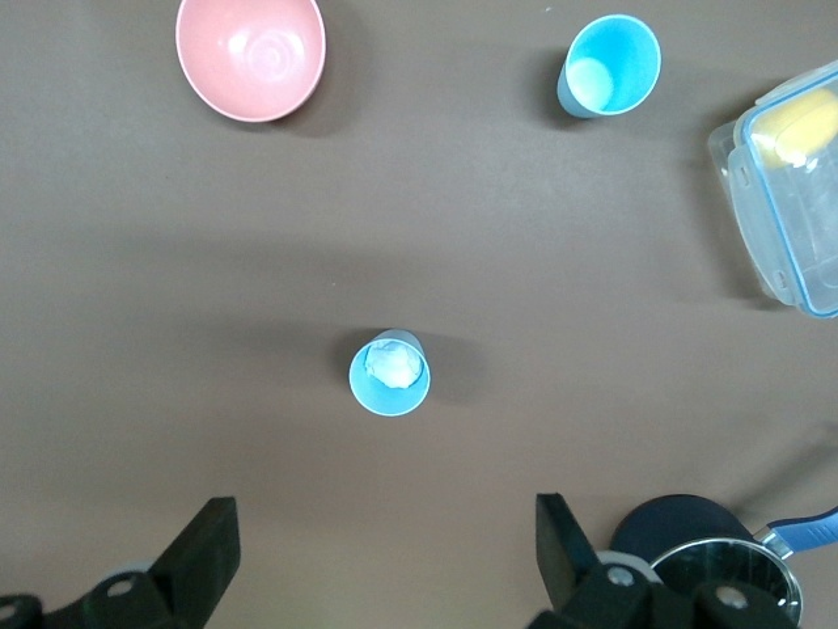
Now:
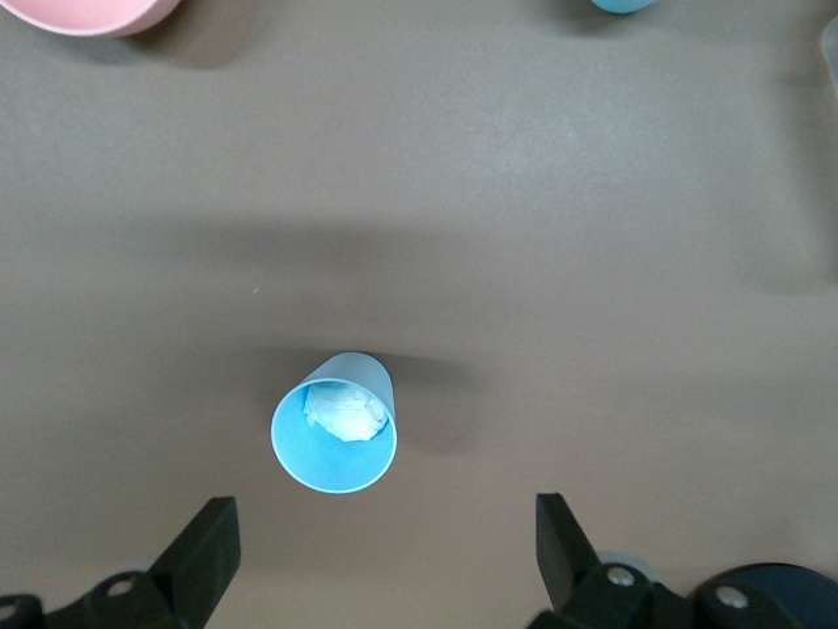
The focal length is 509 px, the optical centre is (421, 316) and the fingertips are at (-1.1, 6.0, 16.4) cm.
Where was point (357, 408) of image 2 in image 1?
[401, 365]
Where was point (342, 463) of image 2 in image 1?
[389, 400]
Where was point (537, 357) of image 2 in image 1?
[524, 338]
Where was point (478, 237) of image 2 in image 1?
[486, 256]
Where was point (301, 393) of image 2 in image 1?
[364, 354]
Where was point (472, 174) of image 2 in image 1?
[484, 214]
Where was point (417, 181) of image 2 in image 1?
[447, 216]
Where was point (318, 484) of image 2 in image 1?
[376, 410]
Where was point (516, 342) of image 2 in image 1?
[510, 327]
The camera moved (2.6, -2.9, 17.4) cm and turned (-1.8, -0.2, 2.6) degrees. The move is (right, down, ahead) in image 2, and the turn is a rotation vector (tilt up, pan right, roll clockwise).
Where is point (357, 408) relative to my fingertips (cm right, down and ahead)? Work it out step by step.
Match in image 1: (401, 365)
Lens distortion: small
With the camera's turn undone = (401, 365) rotated by (1.8, 0.2, -2.6) degrees = (405, 350)
Disparity in y = 350 − 408 = -58 px
Pixels from centre = 350 − 316 = 34 px
Depth = (focal length × move down − pixels from centre × move ahead) ÷ disparity = (509 × (-2.9) − 34 × 17.4) ÷ (-58) = (-1476.1 − 591.6) ÷ (-58) = -2067.7 ÷ (-58) = 35.6 cm
Right of the camera = (x − centre x) × depth ÷ focal length = (357 − 421) × 35.6 ÷ 509 = -4.5 cm
Down from the camera = (y − centre y) × depth ÷ focal length = (408 − 316) × 35.6 ÷ 509 = 6.4 cm
Offset = (right, down, depth) − fingertips = (-4.5, 6.4, 35.6) − (-1.1, 6.0, 16.4) = (-3.4, 0.4, 19.2) cm
Is that point where the fingertips would close? no
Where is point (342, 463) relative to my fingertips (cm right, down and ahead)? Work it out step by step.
Match in image 1: (389, 400)
Lens distortion: small
With the camera's turn undone = (389, 400) rotated by (1.8, 0.2, -2.6) degrees = (394, 385)
Disparity in y = 385 − 463 = -78 px
Pixels from centre = 385 − 316 = 69 px
Depth = (focal length × move down − pixels from centre × move ahead) ÷ disparity = (509 × (-2.9) − 69 × 17.4) ÷ (-78) = (-1476.1 − 1200.6) ÷ (-78) = -2676.7 ÷ (-78) = 34.3 cm
Right of the camera = (x − centre x) × depth ÷ focal length = (342 − 421) × 34.3 ÷ 509 = -5.3 cm
Down from the camera = (y − centre y) × depth ÷ focal length = (463 − 316) × 34.3 ÷ 509 = 9.9 cm
Offset = (right, down, depth) − fingertips = (-5.3, 9.9, 34.3) − (-1.1, 6.0, 16.4) = (-4.2, 3.9, 17.9) cm
Is that point where the fingertips would close? no
